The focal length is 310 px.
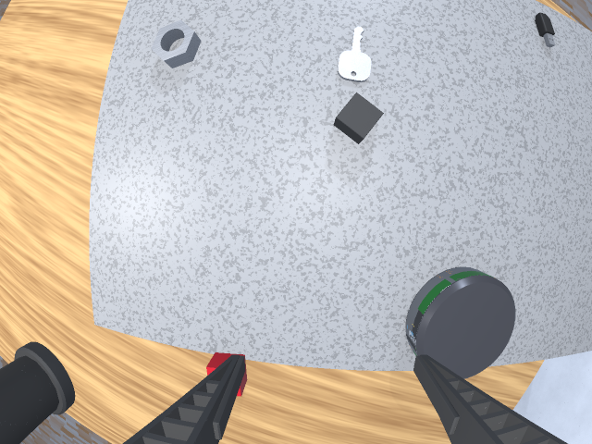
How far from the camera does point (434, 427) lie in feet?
0.75

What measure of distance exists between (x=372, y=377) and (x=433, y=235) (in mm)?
126

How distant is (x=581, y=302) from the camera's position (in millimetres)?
210

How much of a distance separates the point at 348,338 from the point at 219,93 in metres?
0.21

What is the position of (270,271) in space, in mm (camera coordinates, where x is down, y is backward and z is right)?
(36, -221, -19)

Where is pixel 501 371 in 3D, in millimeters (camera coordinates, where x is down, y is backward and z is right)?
(142, -221, 194)

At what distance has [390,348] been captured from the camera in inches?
8.74

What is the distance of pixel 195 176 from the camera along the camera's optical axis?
21.8 cm

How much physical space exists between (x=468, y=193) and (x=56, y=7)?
1.500ft

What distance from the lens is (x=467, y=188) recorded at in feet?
0.68

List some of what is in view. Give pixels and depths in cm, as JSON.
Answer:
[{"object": "nut", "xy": [171, 37], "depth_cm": 20.1}, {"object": "key", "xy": [354, 61], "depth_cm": 20.1}, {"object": "can", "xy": [462, 320], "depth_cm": 18.2}, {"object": "plug", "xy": [545, 29], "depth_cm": 17.8}, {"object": "cube", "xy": [357, 117], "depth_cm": 18.7}]

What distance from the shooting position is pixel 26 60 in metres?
0.22

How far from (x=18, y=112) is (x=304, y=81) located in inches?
12.20

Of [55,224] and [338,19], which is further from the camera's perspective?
[55,224]

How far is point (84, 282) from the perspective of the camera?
0.23 meters

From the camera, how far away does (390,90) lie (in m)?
0.20
